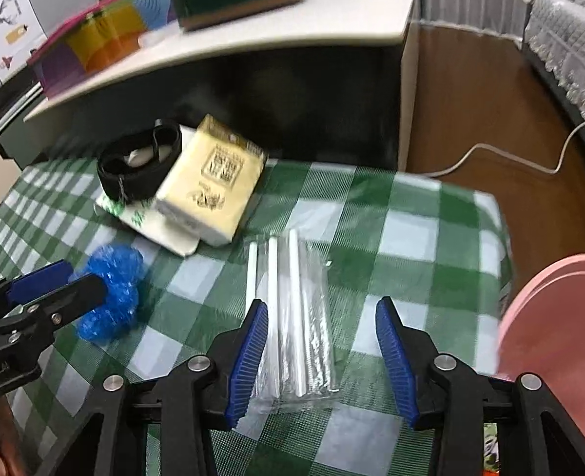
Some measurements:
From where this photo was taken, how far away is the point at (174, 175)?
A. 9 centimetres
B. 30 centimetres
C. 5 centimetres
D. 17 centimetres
D. 17 centimetres
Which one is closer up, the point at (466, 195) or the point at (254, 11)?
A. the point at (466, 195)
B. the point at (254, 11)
A. the point at (466, 195)
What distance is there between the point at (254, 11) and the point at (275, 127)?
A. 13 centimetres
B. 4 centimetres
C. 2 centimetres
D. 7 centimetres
A. 13 centimetres
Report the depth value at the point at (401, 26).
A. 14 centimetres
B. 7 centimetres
A. 14 centimetres
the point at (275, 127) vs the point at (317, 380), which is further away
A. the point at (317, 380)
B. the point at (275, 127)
B. the point at (275, 127)
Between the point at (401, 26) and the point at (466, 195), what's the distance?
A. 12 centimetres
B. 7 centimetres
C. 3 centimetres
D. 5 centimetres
A. 12 centimetres
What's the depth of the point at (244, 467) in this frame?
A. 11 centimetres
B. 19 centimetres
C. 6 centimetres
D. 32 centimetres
A. 11 centimetres
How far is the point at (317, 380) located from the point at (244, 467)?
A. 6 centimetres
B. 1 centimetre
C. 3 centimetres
A. 6 centimetres
